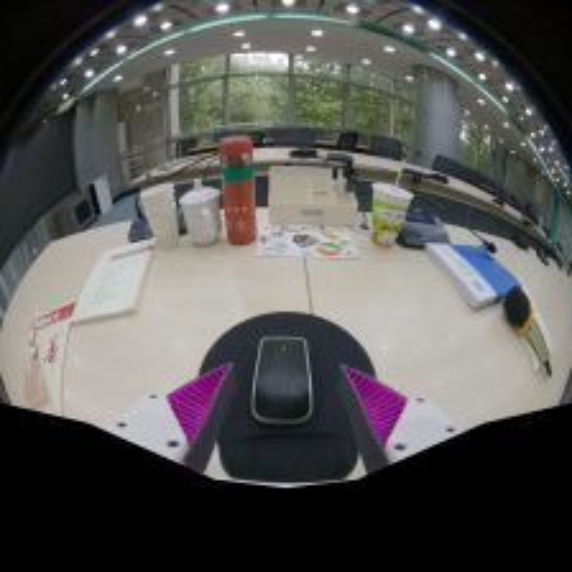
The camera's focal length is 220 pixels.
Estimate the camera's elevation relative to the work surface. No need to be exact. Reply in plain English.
It's 10 in up.
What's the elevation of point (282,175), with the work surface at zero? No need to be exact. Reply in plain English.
Its height is 4 in.
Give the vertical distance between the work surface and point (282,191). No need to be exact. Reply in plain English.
It's 3 in up.
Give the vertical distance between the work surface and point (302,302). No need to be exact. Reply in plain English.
It's 0 in up.
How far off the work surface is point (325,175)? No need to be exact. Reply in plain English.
It's 4 in up.
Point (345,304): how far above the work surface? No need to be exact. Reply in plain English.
It's 0 in up.
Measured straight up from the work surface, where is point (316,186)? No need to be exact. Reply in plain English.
It's 3 in up.
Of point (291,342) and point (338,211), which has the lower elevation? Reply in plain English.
Point (291,342) is lower.
